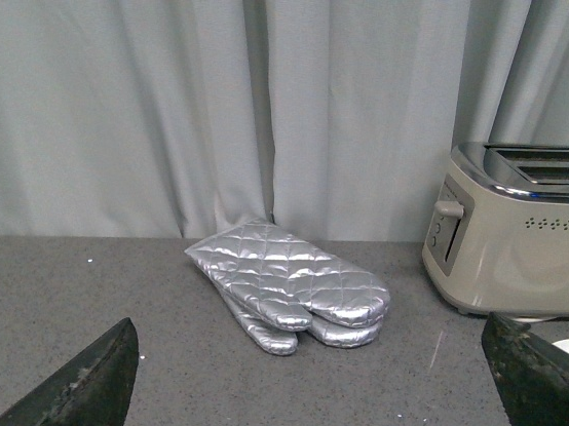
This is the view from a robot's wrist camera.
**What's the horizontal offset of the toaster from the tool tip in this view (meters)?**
right 0.266

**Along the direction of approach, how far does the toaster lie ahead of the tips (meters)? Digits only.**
0.323

